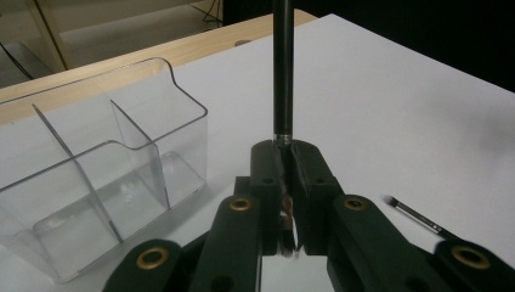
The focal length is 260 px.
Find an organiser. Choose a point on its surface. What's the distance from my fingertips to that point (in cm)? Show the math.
Where the fingertips would meet: pixel (280, 163), depth ≈ 11.4 cm
Organiser: pixel (102, 177), depth ≈ 14.3 cm
Forward = object depth − fingertip depth = 14.3 − 11.4 = 2.9 cm
Right of the fingertips ≈ -9.5 cm
Down from the fingertips ≈ 0.9 cm
Straight-line distance = √(forward² + right² + down²) = √(2.9² + (-9.5)² + 0.9²) = 10.0 cm
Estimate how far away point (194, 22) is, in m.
1.96
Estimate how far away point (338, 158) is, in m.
0.29
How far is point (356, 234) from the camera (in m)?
0.06
